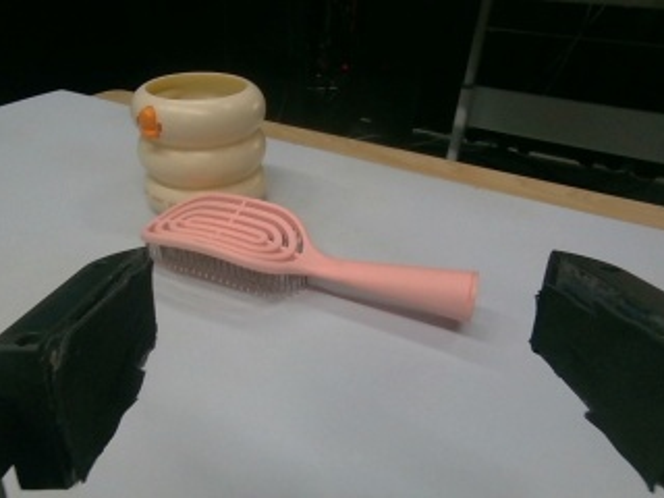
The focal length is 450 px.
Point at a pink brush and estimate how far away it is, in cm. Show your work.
Location: (227, 237)
Opposite edges: (159, 217), (471, 310)
Span in the image = √((471 - 159)² + (310 - 217)²) = 326 px
Actual span ≈ 21.6 cm
Distance = focal length × actual span / span in the image = 450 × 21.6 / 326 = 29.8 cm
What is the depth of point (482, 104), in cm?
164.1
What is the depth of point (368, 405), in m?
0.228
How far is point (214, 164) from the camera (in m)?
0.339
